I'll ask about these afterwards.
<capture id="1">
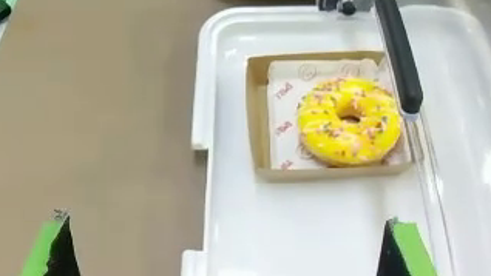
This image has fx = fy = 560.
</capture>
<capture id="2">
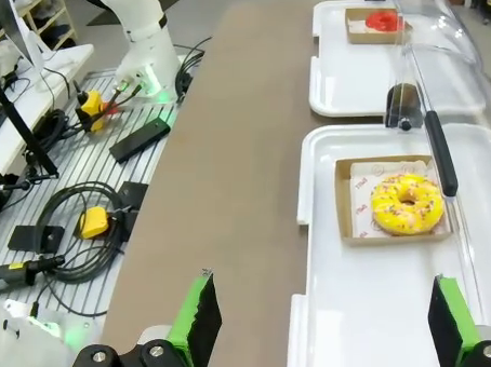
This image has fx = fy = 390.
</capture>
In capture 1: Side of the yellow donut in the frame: right.
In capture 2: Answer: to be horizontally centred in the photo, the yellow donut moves left.
